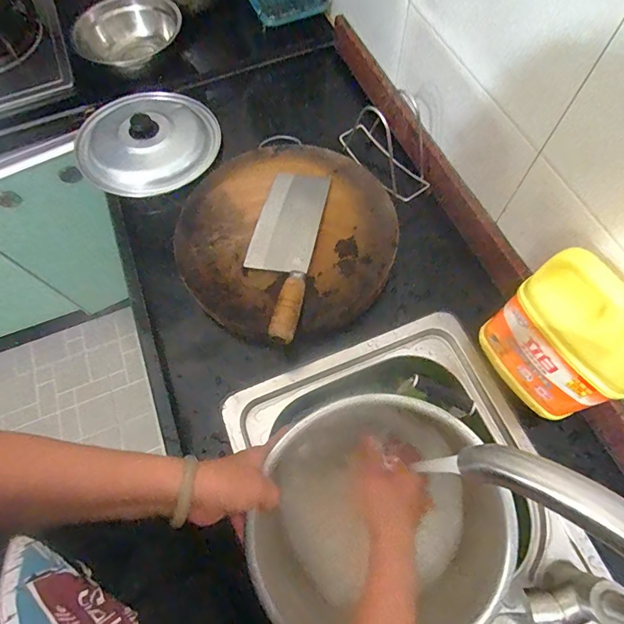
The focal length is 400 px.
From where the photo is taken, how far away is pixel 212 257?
2.039ft

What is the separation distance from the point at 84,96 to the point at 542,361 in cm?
94.5

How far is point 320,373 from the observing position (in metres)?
0.59

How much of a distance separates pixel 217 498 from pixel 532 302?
1.207 feet

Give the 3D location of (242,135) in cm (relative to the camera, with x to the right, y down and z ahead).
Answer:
(-16.6, -42.5, 97.3)

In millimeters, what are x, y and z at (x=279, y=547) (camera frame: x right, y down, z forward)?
(-41, 293, 504)

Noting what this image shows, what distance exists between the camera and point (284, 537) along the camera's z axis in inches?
19.98

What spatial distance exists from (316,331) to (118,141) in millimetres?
541

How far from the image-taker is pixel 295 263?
23.42 inches

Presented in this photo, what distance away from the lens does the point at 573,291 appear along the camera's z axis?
0.40 metres

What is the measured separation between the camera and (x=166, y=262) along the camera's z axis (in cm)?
65.0

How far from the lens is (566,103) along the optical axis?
423mm

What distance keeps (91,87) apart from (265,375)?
69.1 cm

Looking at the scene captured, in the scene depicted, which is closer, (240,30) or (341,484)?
(341,484)

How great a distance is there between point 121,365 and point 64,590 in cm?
131.2

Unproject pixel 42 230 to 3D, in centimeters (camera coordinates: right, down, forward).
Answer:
(-70.6, -21.5, 106.3)

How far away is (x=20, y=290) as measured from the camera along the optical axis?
1.24 m

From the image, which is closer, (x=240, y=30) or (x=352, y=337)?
(x=352, y=337)

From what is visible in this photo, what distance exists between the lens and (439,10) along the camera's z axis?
0.57 metres

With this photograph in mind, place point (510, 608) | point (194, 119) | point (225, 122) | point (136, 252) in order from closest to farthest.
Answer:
point (510, 608) → point (136, 252) → point (194, 119) → point (225, 122)

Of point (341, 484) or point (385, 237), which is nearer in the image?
point (341, 484)

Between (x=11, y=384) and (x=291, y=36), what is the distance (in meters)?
1.46

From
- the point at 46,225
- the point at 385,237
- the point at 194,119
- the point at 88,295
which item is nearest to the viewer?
the point at 385,237
